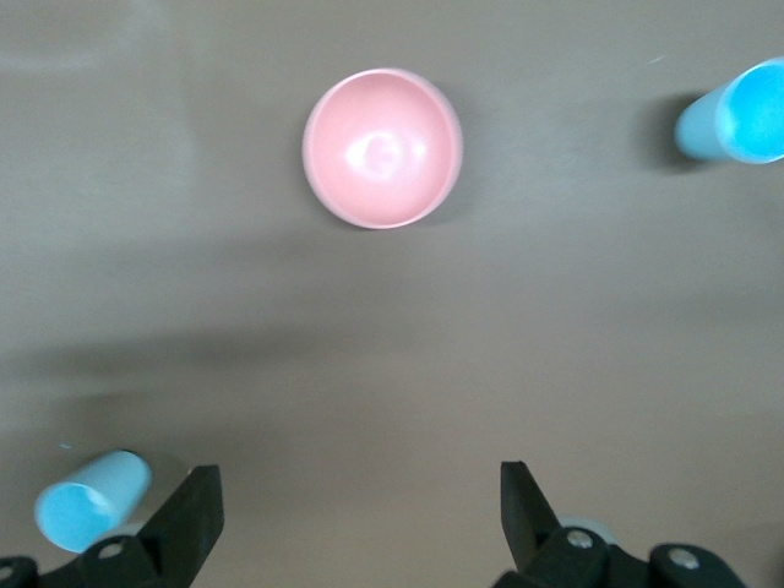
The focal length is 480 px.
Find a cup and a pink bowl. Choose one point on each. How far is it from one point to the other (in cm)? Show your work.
Cup: pixel (96, 499), depth ~ 45.5 cm
Pink bowl: pixel (382, 146), depth ~ 44.7 cm
Gap in the image plane ~ 43.8 cm
Depth gap = 45.5 - 44.7 = 0.8 cm
Distance = sqrt(gap in the image plane**2 + depth gap**2) = sqrt(43.8**2 + 0.8**2) = 43.8 cm
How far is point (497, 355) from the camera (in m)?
0.499
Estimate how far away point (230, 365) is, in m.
0.513
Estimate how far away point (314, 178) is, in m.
0.420
